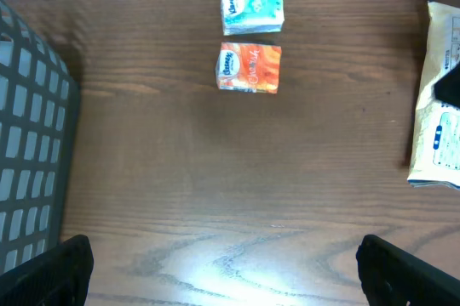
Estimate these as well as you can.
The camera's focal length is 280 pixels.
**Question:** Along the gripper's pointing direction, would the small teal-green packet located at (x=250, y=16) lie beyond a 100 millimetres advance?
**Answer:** Yes.

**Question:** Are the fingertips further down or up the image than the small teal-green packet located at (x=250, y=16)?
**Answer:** Down.

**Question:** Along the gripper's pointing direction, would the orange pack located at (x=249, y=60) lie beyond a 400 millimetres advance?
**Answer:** No.

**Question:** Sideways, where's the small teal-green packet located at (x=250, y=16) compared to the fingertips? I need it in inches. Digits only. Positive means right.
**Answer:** +1.4

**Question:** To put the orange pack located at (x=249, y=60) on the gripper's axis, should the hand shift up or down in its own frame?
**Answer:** up

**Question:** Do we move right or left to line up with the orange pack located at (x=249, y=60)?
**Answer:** right

